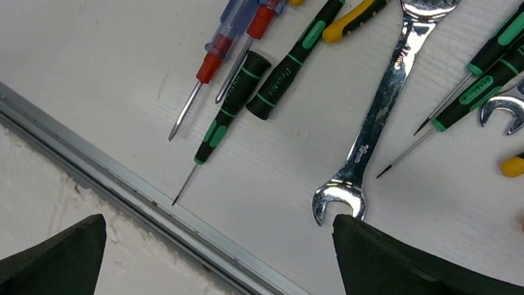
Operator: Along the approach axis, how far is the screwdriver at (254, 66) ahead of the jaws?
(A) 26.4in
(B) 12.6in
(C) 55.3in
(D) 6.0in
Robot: (D) 6.0in
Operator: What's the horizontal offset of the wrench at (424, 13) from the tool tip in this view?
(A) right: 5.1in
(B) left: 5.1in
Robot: (A) right: 5.1in
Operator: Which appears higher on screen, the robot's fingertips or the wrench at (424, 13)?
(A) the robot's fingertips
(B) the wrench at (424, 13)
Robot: (B) the wrench at (424, 13)
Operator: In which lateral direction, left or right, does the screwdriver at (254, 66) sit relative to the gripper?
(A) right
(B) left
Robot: (A) right
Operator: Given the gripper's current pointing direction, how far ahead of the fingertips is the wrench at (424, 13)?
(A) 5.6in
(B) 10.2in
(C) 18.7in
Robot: (A) 5.6in
